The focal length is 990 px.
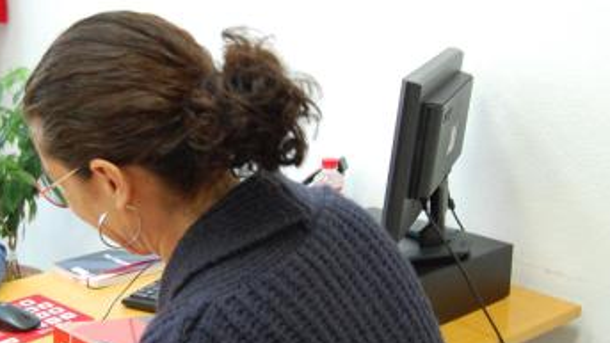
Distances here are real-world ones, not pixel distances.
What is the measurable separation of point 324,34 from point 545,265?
76cm

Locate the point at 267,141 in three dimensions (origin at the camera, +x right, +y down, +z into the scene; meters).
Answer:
(-0.04, -0.03, 1.06)

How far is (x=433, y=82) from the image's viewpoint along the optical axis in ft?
5.73

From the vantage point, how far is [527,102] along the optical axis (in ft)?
6.80

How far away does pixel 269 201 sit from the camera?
1040 millimetres

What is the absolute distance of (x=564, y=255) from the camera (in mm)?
2066

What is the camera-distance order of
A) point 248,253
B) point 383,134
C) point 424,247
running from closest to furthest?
point 248,253 → point 424,247 → point 383,134

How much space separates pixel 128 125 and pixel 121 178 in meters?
0.07

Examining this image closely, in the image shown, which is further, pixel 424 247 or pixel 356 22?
pixel 356 22

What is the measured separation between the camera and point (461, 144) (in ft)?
6.77

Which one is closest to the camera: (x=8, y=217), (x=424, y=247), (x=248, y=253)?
(x=248, y=253)

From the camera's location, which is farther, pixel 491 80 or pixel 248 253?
pixel 491 80

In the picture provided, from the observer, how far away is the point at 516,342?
189 centimetres

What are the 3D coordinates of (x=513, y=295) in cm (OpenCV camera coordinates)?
(43, 26, 209)

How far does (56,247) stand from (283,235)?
101 inches

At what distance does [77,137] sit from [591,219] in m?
1.25

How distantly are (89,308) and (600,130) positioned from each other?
1063mm

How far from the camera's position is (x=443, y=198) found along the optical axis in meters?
1.99

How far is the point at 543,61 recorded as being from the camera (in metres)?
2.03

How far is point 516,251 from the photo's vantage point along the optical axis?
215 cm

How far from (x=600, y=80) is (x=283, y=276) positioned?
1.17 meters

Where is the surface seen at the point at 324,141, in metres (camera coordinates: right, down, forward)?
(0.05, -0.08, 2.47)

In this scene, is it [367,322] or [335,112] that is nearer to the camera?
[367,322]
